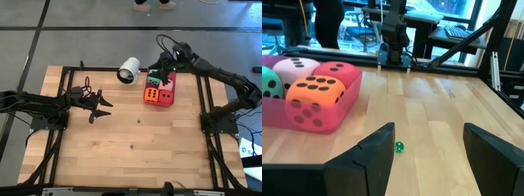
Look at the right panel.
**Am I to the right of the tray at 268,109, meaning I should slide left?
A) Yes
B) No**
A

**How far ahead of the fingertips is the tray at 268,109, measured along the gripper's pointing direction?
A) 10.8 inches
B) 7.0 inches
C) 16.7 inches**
B

